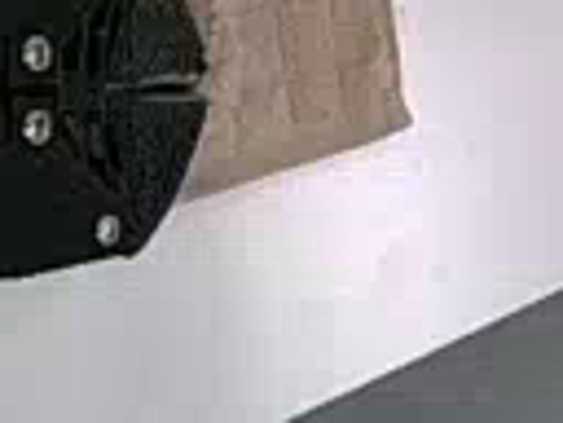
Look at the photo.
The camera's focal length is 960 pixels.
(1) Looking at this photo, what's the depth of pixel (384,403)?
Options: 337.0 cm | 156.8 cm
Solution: 156.8 cm
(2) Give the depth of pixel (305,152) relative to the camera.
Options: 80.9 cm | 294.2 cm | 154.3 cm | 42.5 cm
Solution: 42.5 cm
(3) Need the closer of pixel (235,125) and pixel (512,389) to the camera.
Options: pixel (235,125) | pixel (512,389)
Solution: pixel (235,125)
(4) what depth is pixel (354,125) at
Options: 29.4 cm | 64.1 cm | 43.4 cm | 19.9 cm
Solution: 43.4 cm
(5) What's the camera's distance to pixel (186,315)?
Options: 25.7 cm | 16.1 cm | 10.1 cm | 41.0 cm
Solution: 41.0 cm
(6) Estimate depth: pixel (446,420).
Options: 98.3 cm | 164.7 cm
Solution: 164.7 cm
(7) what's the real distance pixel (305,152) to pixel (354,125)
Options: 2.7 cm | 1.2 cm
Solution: 2.7 cm
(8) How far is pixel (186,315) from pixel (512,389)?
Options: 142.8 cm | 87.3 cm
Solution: 142.8 cm
